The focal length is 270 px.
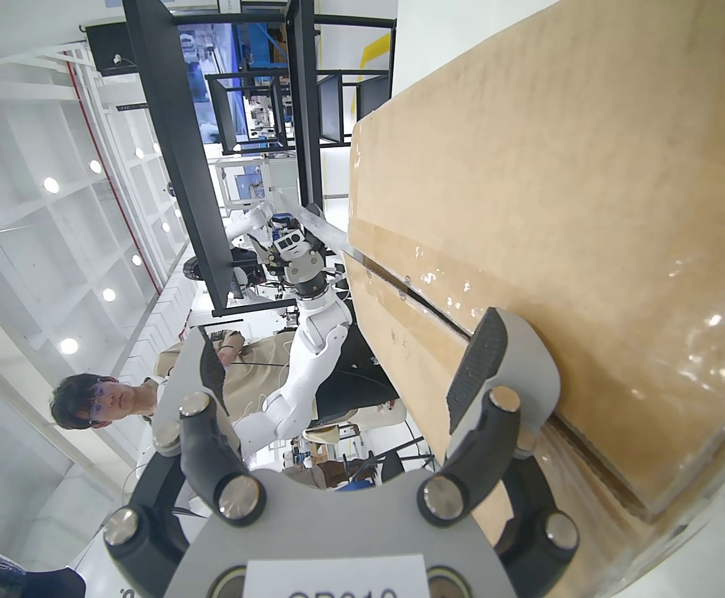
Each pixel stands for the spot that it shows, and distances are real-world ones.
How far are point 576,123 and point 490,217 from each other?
4.0 centimetres

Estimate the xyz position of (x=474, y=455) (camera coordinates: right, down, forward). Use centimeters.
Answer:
(2.9, 3.6, 6.3)

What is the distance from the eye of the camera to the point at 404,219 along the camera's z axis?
0.17 metres

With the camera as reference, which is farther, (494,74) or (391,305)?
(391,305)

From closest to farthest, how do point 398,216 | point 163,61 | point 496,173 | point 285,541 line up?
point 285,541 < point 496,173 < point 398,216 < point 163,61

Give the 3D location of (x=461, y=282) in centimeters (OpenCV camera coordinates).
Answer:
(5.0, -0.8, 12.5)

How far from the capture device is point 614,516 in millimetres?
72

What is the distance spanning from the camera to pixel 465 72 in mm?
104

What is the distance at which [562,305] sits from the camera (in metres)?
0.08

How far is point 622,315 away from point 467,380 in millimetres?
43

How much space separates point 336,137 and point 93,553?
1.85 meters

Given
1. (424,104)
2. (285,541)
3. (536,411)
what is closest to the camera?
(285,541)

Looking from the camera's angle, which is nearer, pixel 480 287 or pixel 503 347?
pixel 503 347

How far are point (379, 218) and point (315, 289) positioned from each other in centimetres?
31.3

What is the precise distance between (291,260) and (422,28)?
16.40 inches

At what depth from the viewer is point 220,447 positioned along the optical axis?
0.07 m

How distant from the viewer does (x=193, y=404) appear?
0.262ft

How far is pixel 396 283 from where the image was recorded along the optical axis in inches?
7.94

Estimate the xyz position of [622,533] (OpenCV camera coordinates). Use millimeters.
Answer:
(78, 66, 70)

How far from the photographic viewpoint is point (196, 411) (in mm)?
78

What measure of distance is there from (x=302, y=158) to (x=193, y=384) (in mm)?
977

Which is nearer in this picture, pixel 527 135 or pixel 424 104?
pixel 527 135

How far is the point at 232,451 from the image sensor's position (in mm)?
70
